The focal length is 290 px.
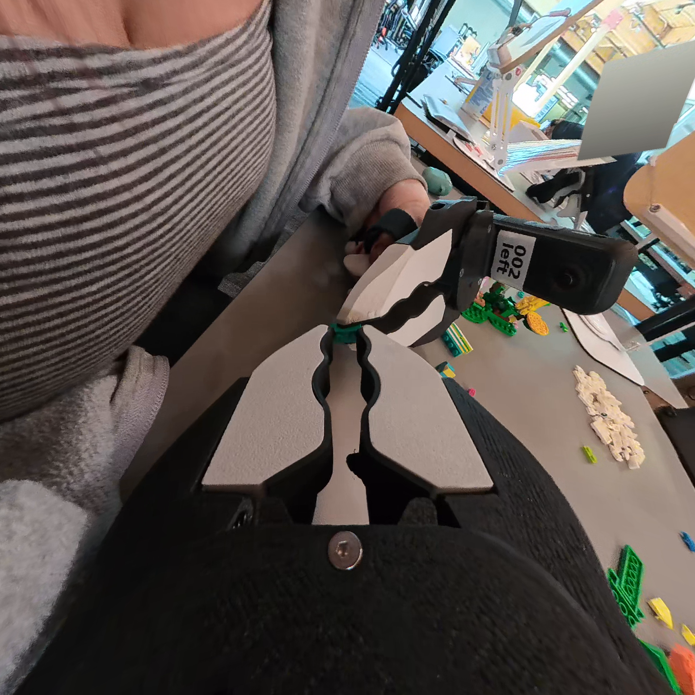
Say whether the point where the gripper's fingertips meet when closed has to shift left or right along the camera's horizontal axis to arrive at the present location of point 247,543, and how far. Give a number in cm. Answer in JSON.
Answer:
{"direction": "left", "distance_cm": 1.7}

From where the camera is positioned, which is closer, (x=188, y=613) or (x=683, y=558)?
(x=188, y=613)

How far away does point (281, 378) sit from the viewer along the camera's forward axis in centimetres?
9.4

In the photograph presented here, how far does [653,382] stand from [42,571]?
2.565ft

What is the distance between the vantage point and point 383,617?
4.2 cm

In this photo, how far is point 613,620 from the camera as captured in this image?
0.04 m

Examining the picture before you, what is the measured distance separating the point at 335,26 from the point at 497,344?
0.985 ft

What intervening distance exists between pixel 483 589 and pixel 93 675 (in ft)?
0.18

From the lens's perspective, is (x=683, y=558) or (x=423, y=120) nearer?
(x=683, y=558)

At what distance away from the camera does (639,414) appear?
420 millimetres

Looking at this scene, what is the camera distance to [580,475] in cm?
26.9

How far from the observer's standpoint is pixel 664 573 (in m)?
0.25

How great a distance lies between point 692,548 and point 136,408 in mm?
490

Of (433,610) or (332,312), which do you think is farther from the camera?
(332,312)

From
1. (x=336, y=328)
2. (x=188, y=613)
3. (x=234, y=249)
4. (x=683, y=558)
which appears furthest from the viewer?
(x=683, y=558)

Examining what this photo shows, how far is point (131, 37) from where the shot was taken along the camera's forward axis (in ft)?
0.27

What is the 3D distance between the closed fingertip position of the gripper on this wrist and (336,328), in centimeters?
0.7

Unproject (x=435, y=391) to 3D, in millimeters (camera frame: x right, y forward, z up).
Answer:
(27, 89, -13)

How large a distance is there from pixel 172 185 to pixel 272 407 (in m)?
0.09

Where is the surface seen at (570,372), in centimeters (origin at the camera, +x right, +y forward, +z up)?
(29.3, 38.3, -3.3)

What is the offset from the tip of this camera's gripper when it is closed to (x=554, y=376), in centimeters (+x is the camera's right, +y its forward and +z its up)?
(25.1, 20.8, -4.3)

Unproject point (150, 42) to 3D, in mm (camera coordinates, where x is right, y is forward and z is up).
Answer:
(-58, 86, 91)

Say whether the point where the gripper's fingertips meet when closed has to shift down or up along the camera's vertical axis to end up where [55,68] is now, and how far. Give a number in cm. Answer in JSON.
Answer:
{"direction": "up", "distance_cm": 5.1}

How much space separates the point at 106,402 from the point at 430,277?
166 millimetres

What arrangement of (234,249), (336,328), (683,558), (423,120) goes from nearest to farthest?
(336,328) → (234,249) → (683,558) → (423,120)

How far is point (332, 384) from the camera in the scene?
7.46 inches

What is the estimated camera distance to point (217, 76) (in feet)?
0.36
